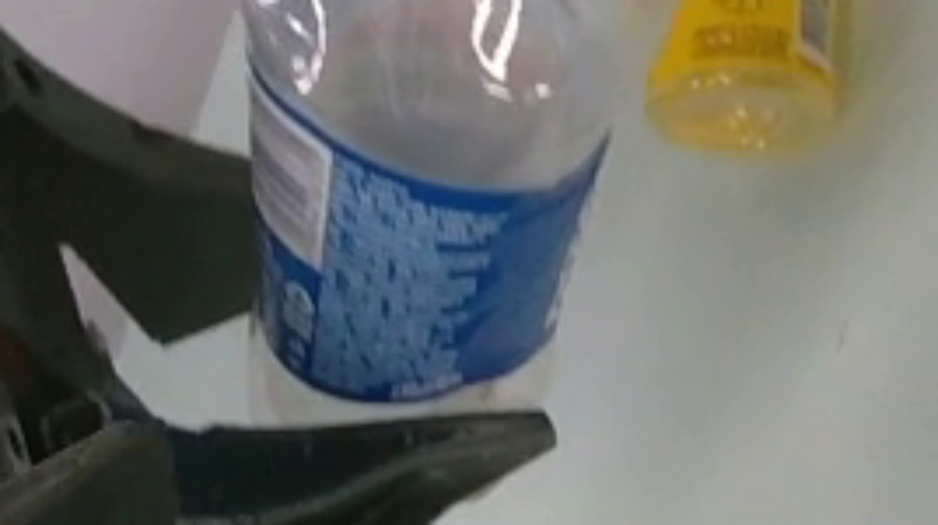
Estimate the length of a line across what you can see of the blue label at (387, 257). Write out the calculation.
Real size ≈ 5.5 cm
Edge pixels: (259, 228), (559, 297)
Size in the image = √((559 − 259)² + (297 − 228)²) = 308 px
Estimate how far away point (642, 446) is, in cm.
52.9
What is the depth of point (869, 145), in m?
0.49
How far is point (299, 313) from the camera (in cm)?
23.5
